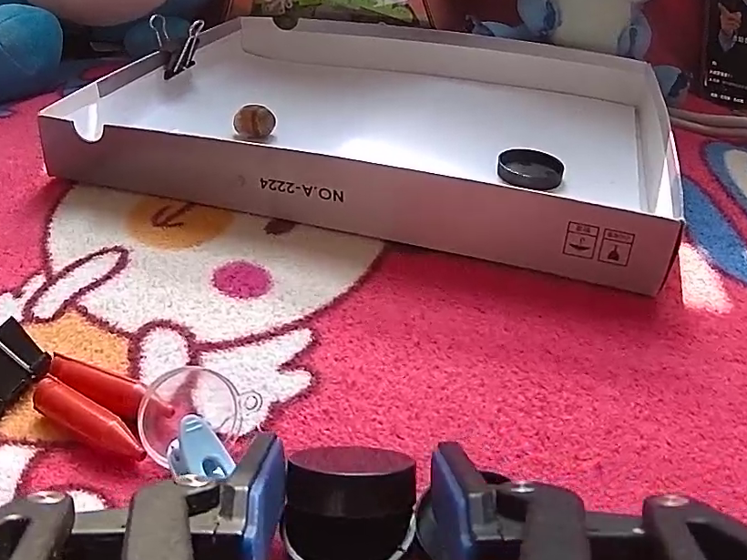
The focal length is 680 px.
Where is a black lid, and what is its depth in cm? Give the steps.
Position in the image: (532, 168)
Edge pixels: (496, 163), (563, 175)
Size in the image = √((563 - 496)² + (175 - 163)²) = 68 px
True size ≈ 3.3 cm
Depth = focal length × true size / size in the image = 680 × 3.3 / 68 = 33.0 cm
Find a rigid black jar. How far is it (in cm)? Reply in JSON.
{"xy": [350, 506], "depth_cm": 13.3}
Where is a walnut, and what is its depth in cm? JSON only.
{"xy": [254, 119], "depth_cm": 34.3}
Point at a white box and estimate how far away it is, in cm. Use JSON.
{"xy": [366, 183], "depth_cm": 26.3}
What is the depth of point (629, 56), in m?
0.417
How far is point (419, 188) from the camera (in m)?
0.257
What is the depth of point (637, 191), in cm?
31.8
